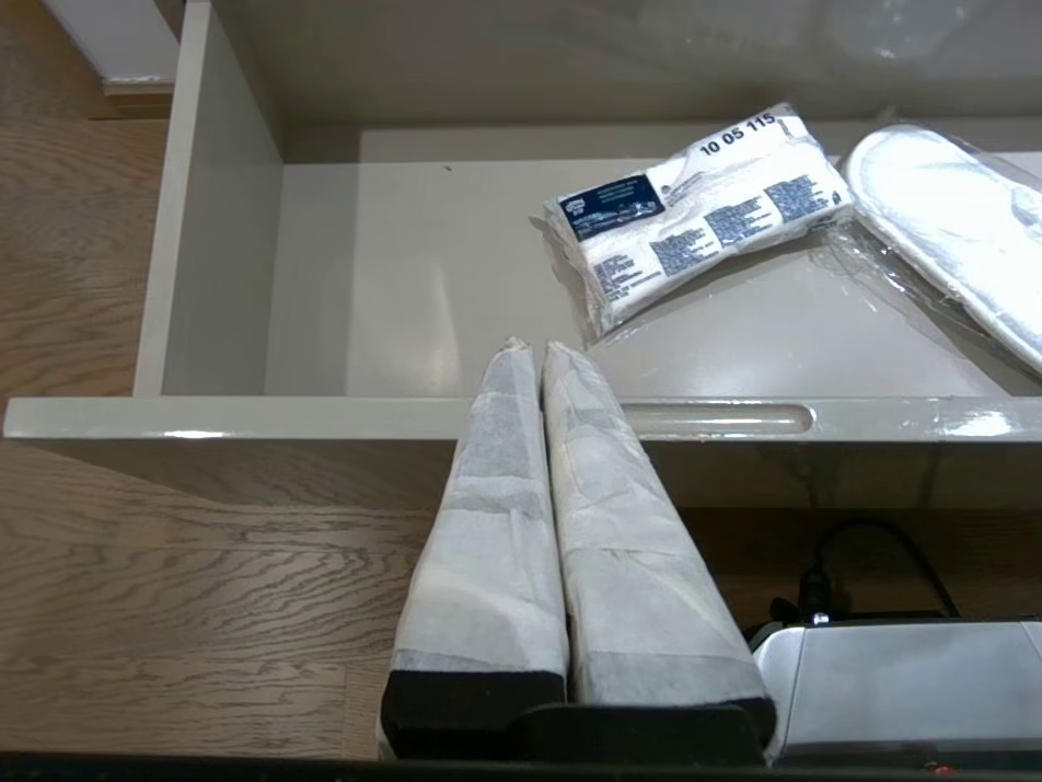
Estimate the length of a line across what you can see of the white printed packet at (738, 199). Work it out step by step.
Physical size: about 19.3 cm
Opposite edges: (576, 268), (828, 161)
Size in pixels = sqrt((828 - 576)^2 + (268 - 161)^2) = 274 px
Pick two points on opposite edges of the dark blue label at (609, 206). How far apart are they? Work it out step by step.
Physical size: about 6.8 cm
Opposite edges: (569, 221), (654, 190)
Size in pixels = sqrt((654 - 569)^2 + (221 - 190)^2) = 90 px
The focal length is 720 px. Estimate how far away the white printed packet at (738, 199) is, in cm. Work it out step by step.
Distance = focal length * physical size / size in pixels = 720 * 19.3 / 274 = 50.7 cm
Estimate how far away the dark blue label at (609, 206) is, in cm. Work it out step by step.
Distance = focal length * physical size / size in pixels = 720 * 6.8 / 90 = 54.4 cm
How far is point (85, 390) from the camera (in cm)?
95.5
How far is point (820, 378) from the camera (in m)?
0.52
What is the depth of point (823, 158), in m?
0.51
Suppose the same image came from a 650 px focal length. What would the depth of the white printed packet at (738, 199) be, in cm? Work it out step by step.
Distance = focal length * physical size / size in pixels = 650 * 19.3 / 274 = 45.8 cm
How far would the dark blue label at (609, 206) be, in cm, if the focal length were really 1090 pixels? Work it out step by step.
Distance = focal length * physical size / size in pixels = 1090 * 6.8 / 90 = 82.4 cm
